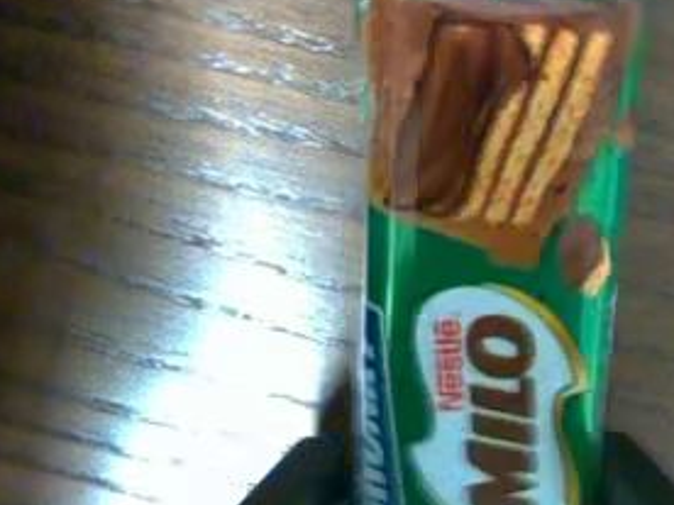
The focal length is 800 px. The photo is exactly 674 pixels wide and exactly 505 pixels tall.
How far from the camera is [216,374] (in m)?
0.101

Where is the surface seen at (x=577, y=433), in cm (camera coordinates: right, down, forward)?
(2.4, 1.8, 7.6)

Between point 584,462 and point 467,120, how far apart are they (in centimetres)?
3.7

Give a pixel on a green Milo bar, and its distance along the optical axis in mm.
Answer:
(499,257), 70 mm

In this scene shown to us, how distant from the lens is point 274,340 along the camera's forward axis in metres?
0.099

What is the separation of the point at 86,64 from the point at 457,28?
48mm

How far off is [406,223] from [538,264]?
1.2 cm

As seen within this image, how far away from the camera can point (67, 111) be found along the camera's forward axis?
9.5cm

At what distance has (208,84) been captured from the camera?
9.1cm

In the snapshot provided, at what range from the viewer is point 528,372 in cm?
7.3

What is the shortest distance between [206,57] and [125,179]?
1.7 cm

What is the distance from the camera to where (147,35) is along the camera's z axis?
3.58 inches

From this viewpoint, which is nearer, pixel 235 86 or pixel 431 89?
pixel 431 89

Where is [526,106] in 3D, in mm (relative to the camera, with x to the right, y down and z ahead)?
(16, -12, 65)

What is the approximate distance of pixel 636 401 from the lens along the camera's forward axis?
9.3 centimetres

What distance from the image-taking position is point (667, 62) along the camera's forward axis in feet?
0.267

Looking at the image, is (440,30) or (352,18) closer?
(440,30)
